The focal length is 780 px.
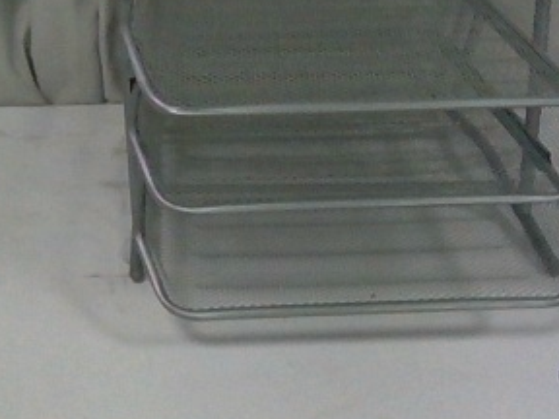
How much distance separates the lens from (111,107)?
726 millimetres

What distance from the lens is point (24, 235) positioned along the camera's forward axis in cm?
55.4

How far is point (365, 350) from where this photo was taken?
48.2 centimetres

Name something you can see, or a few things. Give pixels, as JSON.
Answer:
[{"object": "silver wire-mesh rack", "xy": [375, 105]}]

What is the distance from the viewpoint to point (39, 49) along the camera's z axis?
2.203 feet

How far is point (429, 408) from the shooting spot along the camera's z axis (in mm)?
449

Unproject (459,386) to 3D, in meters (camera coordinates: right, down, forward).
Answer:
(0.100, 0.100, 0.463)

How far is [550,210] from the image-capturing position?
51.7 cm

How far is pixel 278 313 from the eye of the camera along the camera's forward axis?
0.482m

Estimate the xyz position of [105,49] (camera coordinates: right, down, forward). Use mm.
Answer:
(-157, -145, 682)

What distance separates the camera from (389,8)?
742 mm
